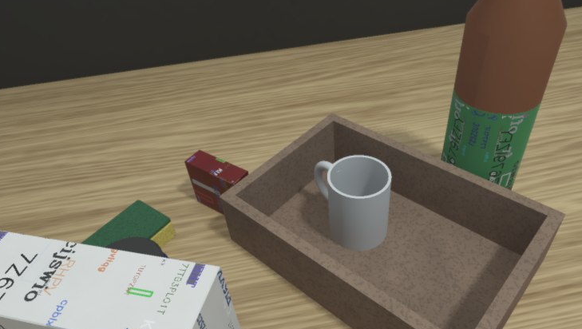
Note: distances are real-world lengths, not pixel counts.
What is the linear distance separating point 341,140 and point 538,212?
10.01 inches

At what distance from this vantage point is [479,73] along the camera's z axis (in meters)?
0.42

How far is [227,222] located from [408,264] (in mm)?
212

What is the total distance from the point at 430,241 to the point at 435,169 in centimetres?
8.4

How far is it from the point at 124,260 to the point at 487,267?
0.38 metres

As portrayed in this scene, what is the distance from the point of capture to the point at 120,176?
0.66 metres

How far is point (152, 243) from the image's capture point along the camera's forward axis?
1.307 feet

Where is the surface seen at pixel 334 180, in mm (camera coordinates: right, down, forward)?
(51, 19, 513)

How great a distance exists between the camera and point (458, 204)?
0.51 metres

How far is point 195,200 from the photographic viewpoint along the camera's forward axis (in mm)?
606

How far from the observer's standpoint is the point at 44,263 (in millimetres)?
284

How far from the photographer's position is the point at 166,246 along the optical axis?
550 millimetres

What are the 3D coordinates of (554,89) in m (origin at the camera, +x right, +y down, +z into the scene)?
(0.437, -0.125, 0.728)

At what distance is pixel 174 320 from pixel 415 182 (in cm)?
37.4

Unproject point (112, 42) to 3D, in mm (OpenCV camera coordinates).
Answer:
(-337, -231, 863)

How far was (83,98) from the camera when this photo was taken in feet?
2.75

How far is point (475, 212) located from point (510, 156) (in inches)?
2.87

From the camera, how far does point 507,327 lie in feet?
1.41
